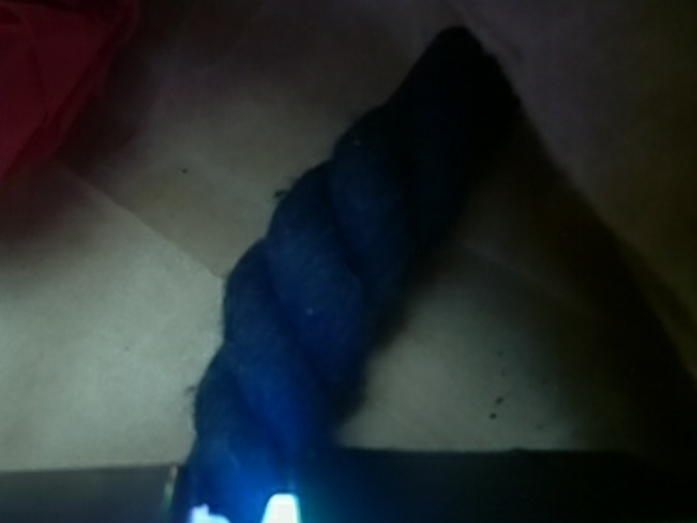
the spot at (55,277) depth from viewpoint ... 3.2 in
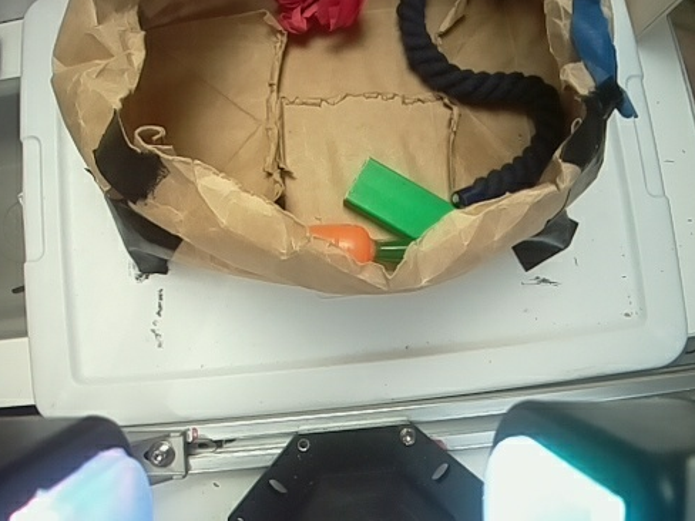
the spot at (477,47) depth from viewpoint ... 11.9 in
